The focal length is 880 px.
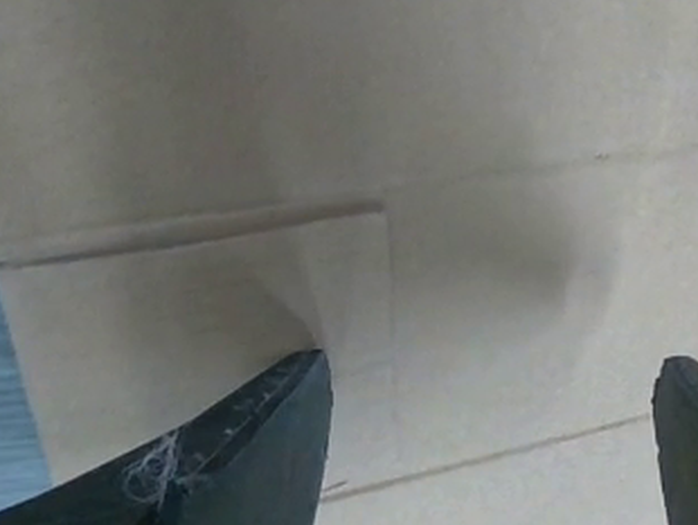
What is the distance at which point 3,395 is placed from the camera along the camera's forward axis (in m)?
0.144

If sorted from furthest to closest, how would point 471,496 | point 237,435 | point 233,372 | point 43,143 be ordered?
point 471,496 → point 233,372 → point 43,143 → point 237,435

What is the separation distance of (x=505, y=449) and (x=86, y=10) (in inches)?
4.36

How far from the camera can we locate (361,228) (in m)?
0.146

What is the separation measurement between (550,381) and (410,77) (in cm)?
7.0

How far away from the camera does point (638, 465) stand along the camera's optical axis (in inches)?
7.45

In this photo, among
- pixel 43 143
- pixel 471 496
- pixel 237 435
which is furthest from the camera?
pixel 471 496

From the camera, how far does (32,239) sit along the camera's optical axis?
0.439 ft

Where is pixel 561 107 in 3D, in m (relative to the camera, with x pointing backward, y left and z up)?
(-0.145, -0.036, 0.026)

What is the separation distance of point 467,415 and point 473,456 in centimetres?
1.1

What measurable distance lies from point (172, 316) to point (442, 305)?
0.149 ft

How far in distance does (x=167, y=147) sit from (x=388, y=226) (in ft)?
0.121

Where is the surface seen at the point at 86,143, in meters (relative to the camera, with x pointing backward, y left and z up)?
(-0.129, 0.036, 0.017)

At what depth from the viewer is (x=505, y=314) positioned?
16.1cm

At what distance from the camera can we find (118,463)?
0.100m

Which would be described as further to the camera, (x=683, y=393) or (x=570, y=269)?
(x=570, y=269)

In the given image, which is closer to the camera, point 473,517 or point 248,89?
point 248,89

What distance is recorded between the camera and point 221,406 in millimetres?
119

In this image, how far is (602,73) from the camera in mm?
144

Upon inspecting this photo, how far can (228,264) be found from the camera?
5.63 inches

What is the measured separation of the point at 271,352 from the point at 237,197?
0.029 m

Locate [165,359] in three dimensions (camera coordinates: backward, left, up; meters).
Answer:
(-0.148, 0.029, -0.016)

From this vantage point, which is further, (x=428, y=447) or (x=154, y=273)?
(x=428, y=447)
